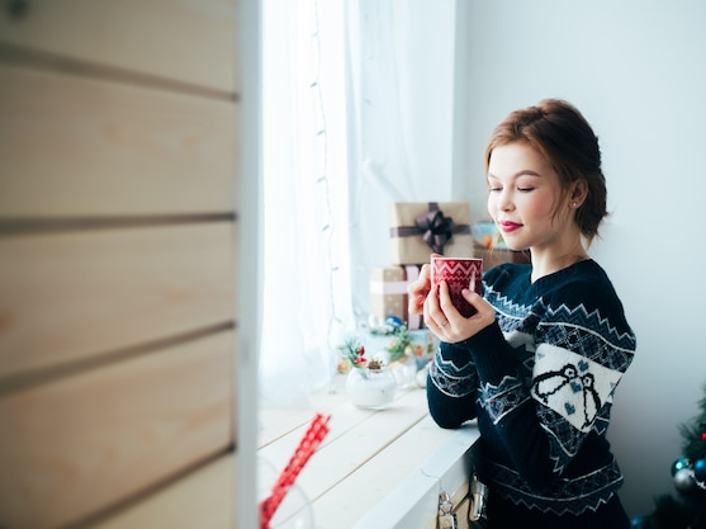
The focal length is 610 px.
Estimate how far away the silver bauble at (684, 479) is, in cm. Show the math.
Edges: (684, 468), (684, 491)
Actual span ≈ 6.3 cm
Span in the image = 491 − 468 = 23 px
Depth = focal length × actual span / span in the image = 610 × 6.3 / 23 = 167.1 cm
